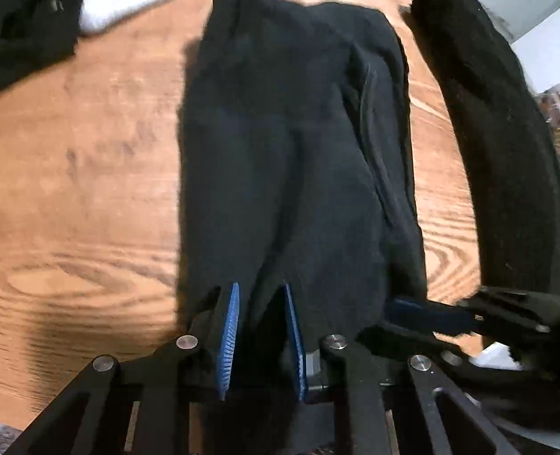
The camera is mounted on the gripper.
Tell me by how much pixel (354, 78) is farther from the camera than pixel (235, 263). In mm, please. Answer: About 36 mm.
what is distance between pixel (354, 78) and pixel (221, 30)
In mm, please. Answer: About 109 mm apart.
Pixel (45, 117) is how far from the camera, in mm? Answer: Looks like 138 mm.
Guess how far pixel (217, 78) is from the lens. In mm, please. Answer: Approximately 161 mm.
Depth to pixel (329, 271), please. In mm, please. Answer: About 152 mm from the camera.
Pixel (53, 122) is how far from the camera, in mm? Answer: Estimated at 140 mm.
